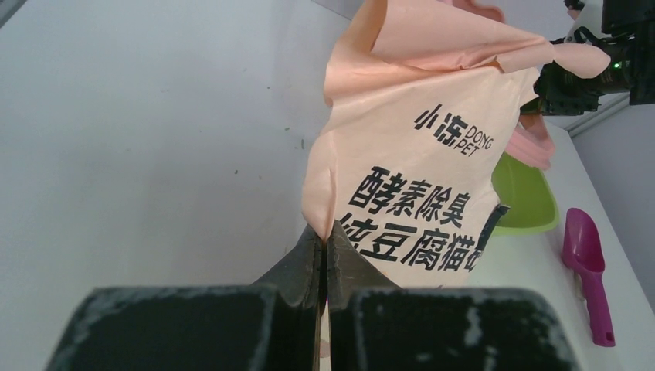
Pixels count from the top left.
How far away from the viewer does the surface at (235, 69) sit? 45 centimeters
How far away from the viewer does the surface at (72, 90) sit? 34 centimeters
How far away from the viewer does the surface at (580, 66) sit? 37 centimeters
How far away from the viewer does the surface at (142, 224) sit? 31 centimeters
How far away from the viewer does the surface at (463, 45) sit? 13 centimeters
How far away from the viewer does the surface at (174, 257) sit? 31 centimeters
